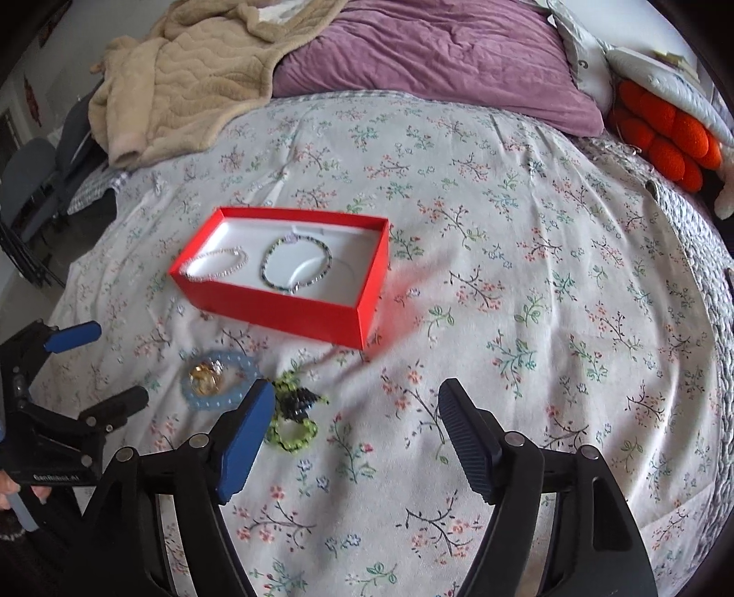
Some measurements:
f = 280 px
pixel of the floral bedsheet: (x=528, y=322)
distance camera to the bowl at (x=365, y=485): not in view
